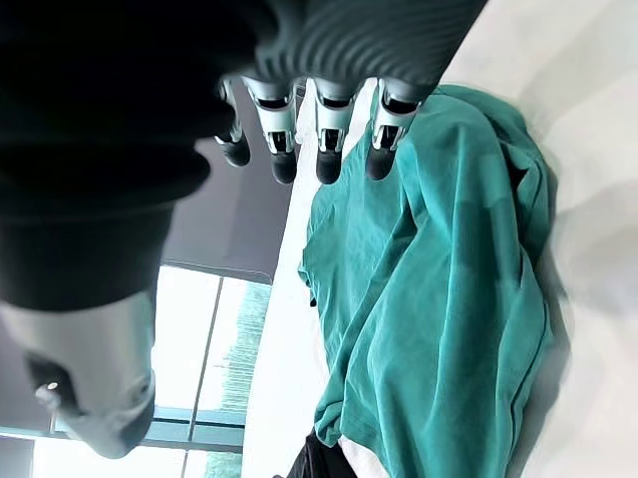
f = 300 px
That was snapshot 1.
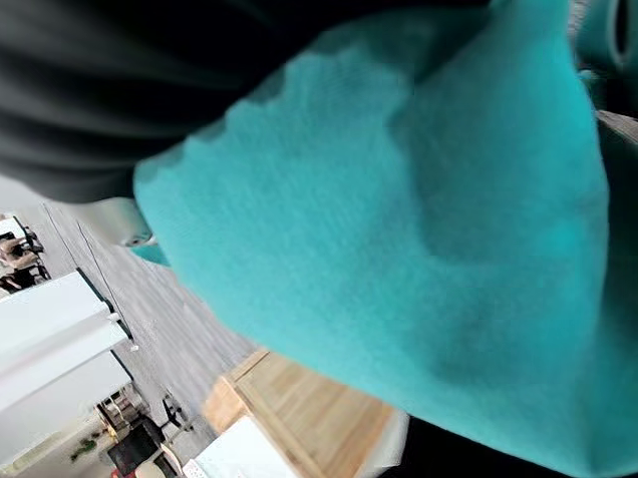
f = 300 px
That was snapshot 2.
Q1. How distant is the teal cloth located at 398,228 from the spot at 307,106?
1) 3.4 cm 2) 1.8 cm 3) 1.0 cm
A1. 1

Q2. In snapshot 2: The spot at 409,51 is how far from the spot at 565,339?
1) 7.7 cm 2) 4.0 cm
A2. 1

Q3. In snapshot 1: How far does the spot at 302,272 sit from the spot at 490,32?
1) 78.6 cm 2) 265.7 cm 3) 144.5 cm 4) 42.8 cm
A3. 4

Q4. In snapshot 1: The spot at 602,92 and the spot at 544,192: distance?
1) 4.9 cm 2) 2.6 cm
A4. 1

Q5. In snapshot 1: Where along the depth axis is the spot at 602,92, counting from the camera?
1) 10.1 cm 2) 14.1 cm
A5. 2

